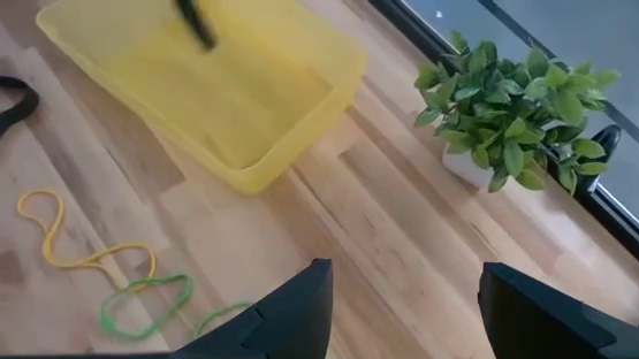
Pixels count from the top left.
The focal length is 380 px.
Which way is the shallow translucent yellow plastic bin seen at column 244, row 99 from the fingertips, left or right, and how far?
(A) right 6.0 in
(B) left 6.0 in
(B)
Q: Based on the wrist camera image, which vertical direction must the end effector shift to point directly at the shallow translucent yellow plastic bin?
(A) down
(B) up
(B)
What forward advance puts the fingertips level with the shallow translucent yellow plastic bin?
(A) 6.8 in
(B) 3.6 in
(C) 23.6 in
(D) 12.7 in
(D)
